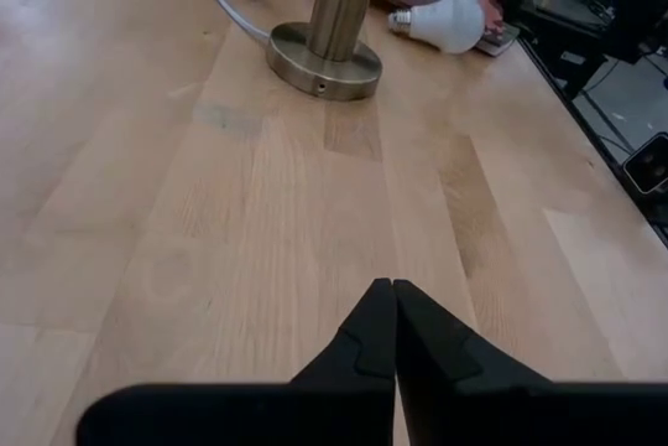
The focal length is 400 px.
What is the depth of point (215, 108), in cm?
26.3
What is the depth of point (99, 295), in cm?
16.1
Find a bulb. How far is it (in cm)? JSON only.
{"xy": [445, 22], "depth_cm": 43.1}
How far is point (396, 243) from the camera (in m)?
0.233
